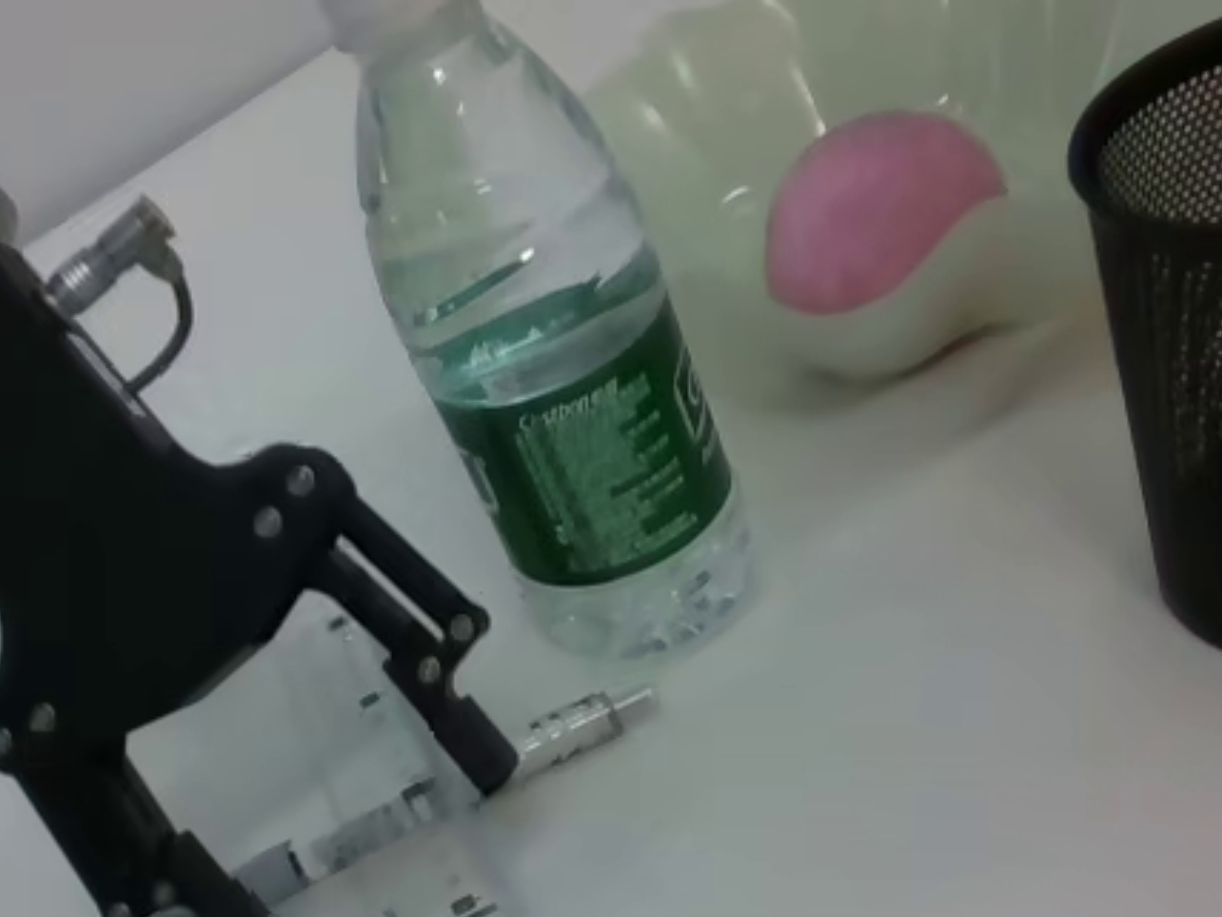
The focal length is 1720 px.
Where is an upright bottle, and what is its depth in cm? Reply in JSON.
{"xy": [563, 341], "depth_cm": 37.1}
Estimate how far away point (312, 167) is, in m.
0.78
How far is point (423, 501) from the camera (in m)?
0.53
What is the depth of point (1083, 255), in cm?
42.8
